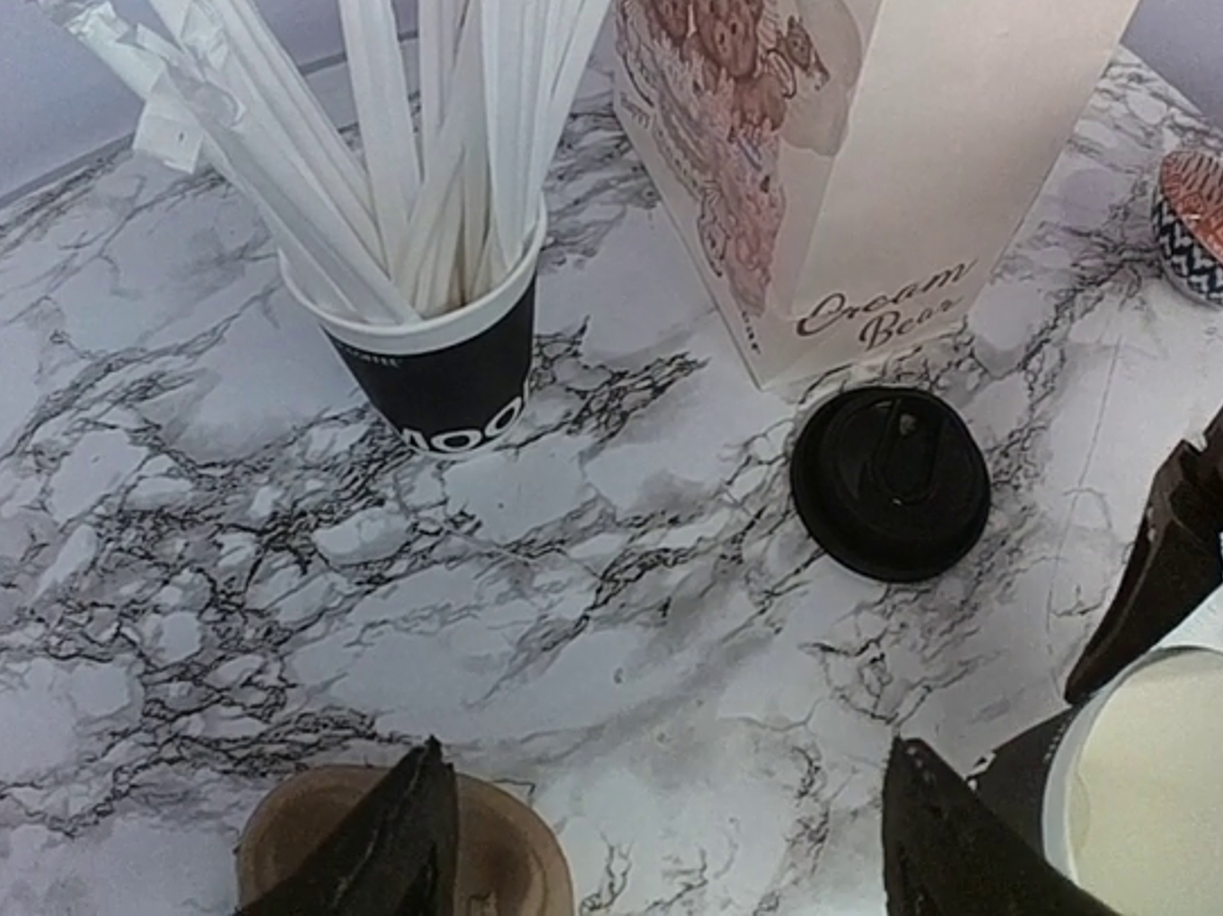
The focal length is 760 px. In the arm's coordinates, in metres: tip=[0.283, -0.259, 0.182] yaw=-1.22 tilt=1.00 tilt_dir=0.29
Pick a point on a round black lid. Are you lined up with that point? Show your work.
Round black lid: at (890, 483)
Where the gripper would land if lowered vertically: (620, 809)
Error right in the picture: about 0.105 m
Error up in the picture: about 0.122 m
Picture right, in the arm's axes = (cos(yaw), sin(yaw)) = (cos(-1.22), sin(-1.22)) = (0.344, -0.939)
Picture up, in the arm's axes = (-sin(yaw), cos(yaw)) = (0.939, 0.344)
Move = error right * picture right + error up * picture up = 0.105 * (0.344, -0.939) + 0.122 * (0.939, 0.344) = (0.151, -0.057) m
Goal = tip + move = (0.283, -0.259) + (0.151, -0.057) = (0.434, -0.316) m
Length of the move = sqrt(0.151^2 + (-0.057)^2) = 0.161 m
Lined up (within 0.02 m)? 0.161 >= 0.02, so no
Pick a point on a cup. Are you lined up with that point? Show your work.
Cup: at (1154, 781)
Where the gripper would land if lowered vertically: (620, 809)
Error right in the picture: about 0.139 m
Error up in the picture: about -0.010 m (measured parallel to the ground, though from here the point appears above the landing spot)
Picture right, in the arm's axes = (cos(yaw), sin(yaw)) = (cos(-1.22), sin(-1.22)) = (0.344, -0.939)
Picture up, in the arm's axes = (-sin(yaw), cos(yaw)) = (0.939, 0.344)
Move = error right * picture right + error up * picture up = 0.139 * (0.344, -0.939) + (-0.010) * (0.939, 0.344) = (0.038, -0.134) m
Goal = tip + move = (0.283, -0.259) + (0.038, -0.134) = (0.321, -0.393) m
Length of the move = sqrt(0.038^2 + (-0.134)^2) = 0.139 m
Lined up (within 0.02 m)? 0.139 >= 0.02, so no
